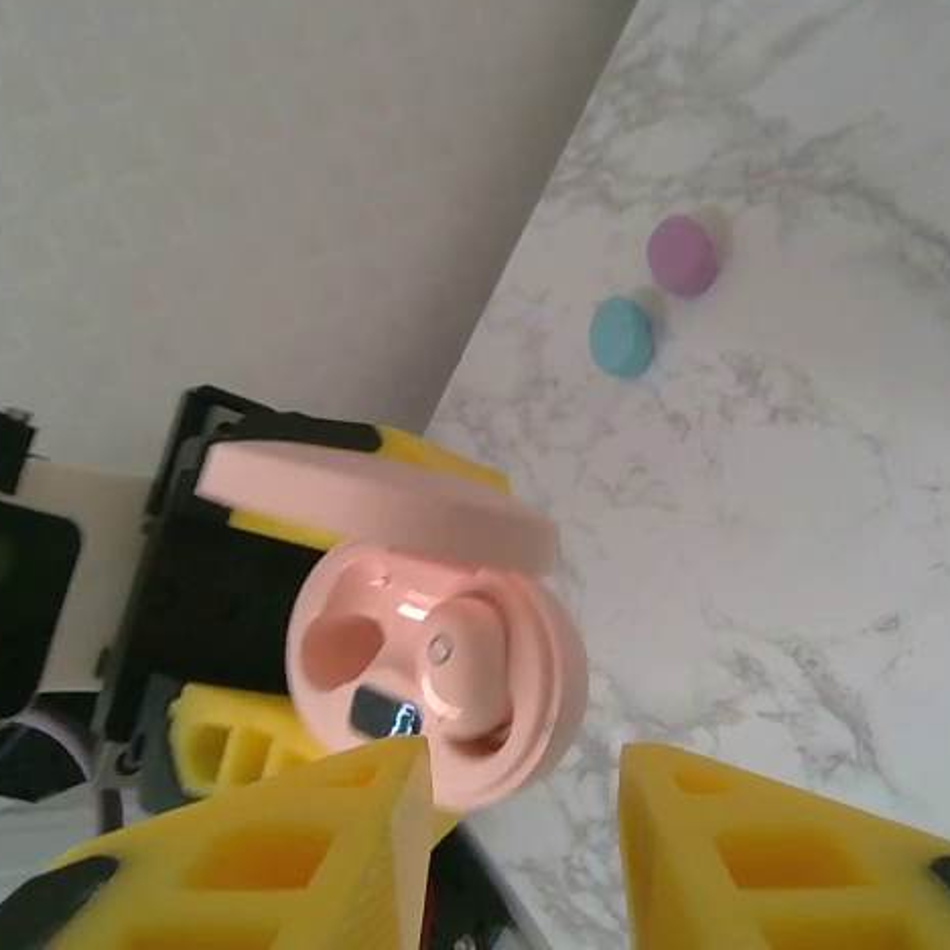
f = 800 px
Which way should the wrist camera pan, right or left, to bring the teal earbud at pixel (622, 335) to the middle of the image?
Right
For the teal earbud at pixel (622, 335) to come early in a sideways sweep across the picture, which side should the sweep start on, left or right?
Right
